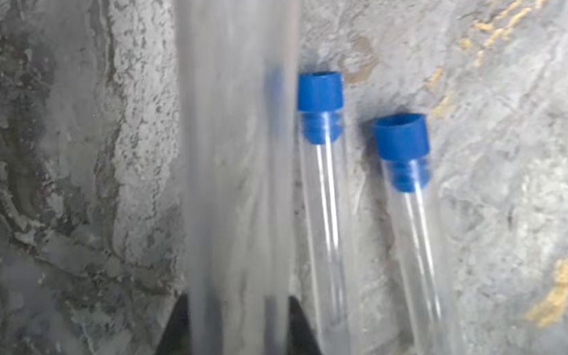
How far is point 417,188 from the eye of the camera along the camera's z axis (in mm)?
148

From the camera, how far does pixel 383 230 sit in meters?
0.16

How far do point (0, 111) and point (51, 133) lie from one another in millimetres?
22

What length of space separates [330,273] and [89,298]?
0.292 ft

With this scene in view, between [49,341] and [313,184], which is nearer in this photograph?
[313,184]

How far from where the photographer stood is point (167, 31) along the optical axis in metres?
0.15

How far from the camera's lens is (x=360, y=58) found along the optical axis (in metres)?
0.15

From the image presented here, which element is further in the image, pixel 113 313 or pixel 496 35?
pixel 113 313

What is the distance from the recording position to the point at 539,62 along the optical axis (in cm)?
14.5

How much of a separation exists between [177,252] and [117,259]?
0.075 ft

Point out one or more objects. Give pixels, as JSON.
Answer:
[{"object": "test tube", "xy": [239, 138]}]

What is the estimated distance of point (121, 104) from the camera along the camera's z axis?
0.16 metres

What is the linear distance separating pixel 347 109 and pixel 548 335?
0.09m

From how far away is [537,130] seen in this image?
151 mm

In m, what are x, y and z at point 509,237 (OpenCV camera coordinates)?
(0.071, 0.015, 0.160)

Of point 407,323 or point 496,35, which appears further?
point 407,323

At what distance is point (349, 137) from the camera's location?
6.15 inches

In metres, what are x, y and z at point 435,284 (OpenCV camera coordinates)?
(0.048, 0.030, 0.165)
